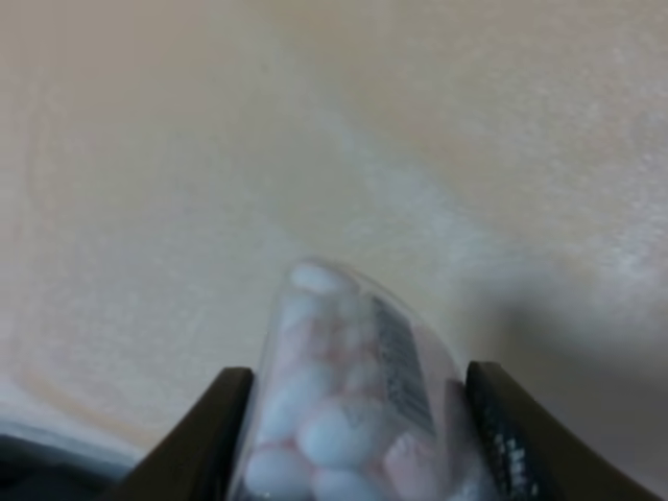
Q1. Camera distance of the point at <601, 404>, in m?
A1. Around 0.249m.

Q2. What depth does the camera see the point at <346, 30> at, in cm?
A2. Close to 21.5cm.

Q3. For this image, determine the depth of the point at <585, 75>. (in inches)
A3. About 8.4in from the camera.

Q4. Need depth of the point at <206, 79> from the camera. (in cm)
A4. Approximately 22.5cm.

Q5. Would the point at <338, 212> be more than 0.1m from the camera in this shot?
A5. yes

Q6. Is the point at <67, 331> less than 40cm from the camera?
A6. yes

